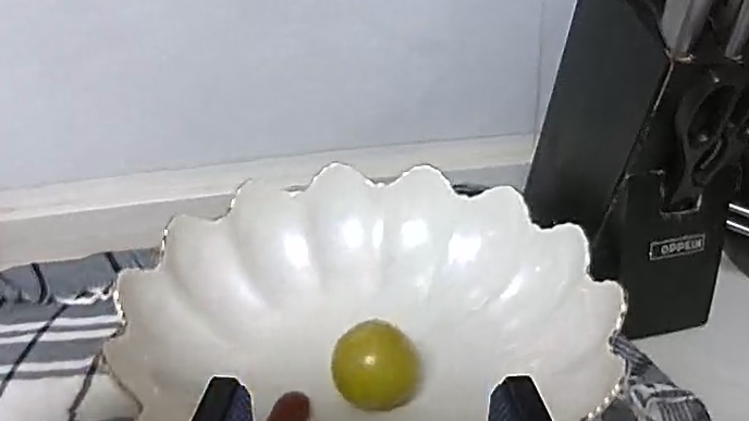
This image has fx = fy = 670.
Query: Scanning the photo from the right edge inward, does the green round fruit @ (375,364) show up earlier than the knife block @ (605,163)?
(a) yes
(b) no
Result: b
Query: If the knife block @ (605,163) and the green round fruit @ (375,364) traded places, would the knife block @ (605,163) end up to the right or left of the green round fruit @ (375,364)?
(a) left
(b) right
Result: a
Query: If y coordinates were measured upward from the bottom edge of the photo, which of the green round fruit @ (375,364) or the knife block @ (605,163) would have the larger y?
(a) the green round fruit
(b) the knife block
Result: b
